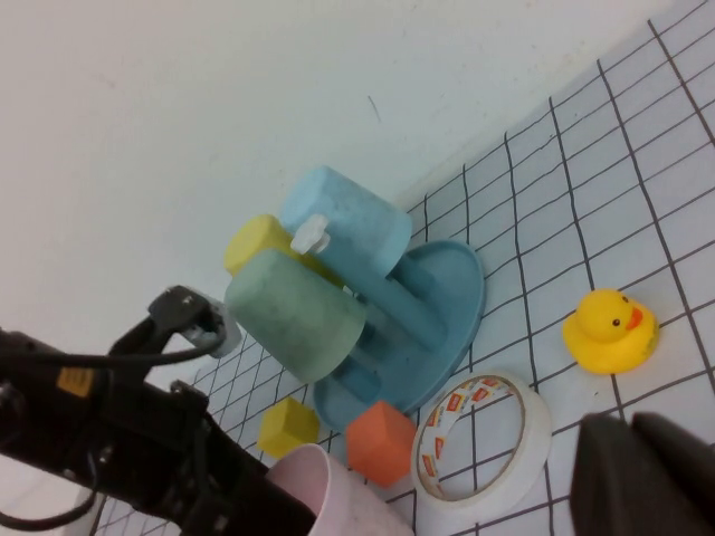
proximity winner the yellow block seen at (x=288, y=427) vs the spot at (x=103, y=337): yellow block seen at (x=288, y=427)
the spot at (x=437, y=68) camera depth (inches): 24
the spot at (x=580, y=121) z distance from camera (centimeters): 56
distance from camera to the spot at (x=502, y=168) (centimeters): 61
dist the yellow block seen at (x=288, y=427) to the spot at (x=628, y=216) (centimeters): 31
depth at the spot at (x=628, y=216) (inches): 18
